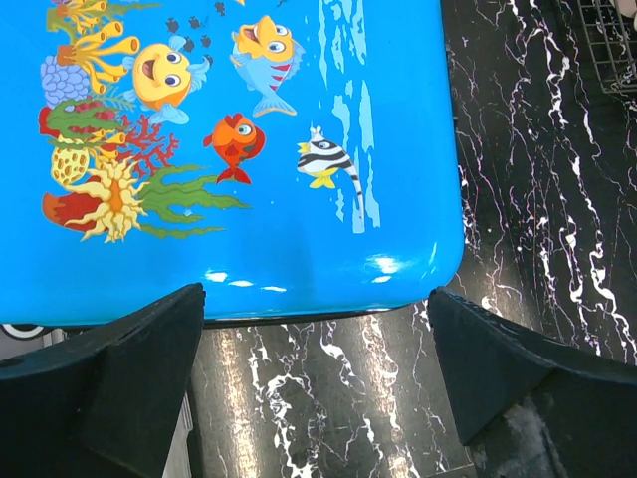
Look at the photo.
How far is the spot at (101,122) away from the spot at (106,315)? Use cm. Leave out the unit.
13.3
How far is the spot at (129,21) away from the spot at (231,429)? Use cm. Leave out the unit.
43.1
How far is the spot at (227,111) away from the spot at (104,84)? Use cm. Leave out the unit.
8.9
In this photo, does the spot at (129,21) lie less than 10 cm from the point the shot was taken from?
no
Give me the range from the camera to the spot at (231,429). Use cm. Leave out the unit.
46.6
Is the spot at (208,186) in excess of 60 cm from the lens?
no
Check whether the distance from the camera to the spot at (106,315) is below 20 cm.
no
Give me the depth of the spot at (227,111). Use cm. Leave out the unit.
27.6
